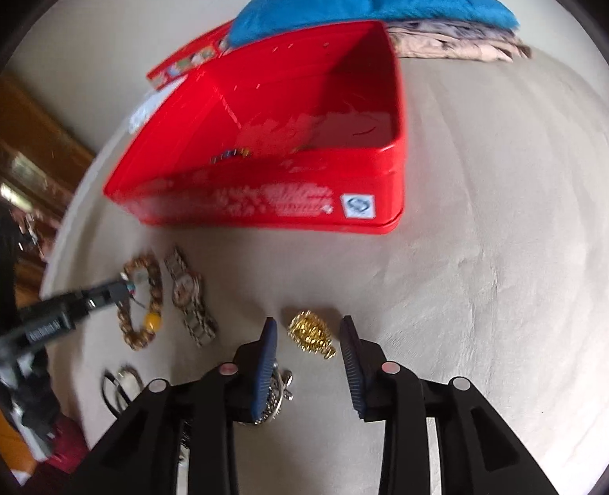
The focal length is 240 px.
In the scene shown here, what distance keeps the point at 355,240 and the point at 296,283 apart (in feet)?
0.146

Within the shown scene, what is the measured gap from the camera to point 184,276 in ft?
0.553

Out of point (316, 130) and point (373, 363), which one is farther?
point (316, 130)

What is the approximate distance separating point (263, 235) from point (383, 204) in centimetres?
8.5

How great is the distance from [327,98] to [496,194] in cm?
18.5

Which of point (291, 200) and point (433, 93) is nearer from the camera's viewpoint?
point (291, 200)

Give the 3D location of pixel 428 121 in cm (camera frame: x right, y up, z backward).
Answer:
(10.5, 10.9, -16.5)

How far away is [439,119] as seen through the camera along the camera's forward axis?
0.163 m

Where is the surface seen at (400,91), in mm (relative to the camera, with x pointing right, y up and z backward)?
(46, 78, -93)

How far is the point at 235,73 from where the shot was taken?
0.259 m

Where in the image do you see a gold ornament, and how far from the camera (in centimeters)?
(311, 332), 12.1 centimeters

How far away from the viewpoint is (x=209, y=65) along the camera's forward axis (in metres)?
0.242

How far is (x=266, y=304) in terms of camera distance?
14.3 cm

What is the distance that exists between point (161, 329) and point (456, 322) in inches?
8.13

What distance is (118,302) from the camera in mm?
160

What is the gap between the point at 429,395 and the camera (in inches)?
2.53

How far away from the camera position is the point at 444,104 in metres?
0.169

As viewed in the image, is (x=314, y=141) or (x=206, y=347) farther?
(x=314, y=141)
